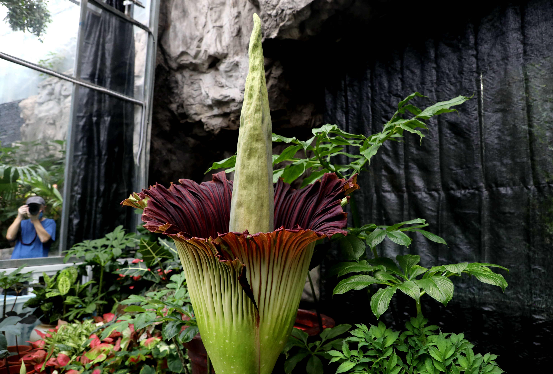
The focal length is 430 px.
Operator: For this image, determine the depth of the spot at 213,277.
A. 3.4 feet B. 5.3 feet C. 2.2 feet D. 8.3 feet
Robot: B.
Operator: Any idea how far the large green leaf @ 355,283 is from the spot at 213,277?
A. 3.8 feet B. 7.7 feet C. 1.8 feet
Robot: C.
Operator: distance camera the large green leaf @ 355,283
A. 5.6 feet B. 12.2 feet
Robot: A.
Operator: which one is more distant the spot at 526,319 or the spot at 223,306
A. the spot at 223,306 B. the spot at 526,319
Robot: B.
Operator: Next, the distance between the spot at 223,306 and the spot at 526,319.
A. 6.4 feet B. 16.3 feet C. 4.0 feet D. 10.2 feet
Robot: A.
Operator: The spot at 282,291 is how far from the camera?
A. 5.4 feet B. 2.6 feet
Robot: A.
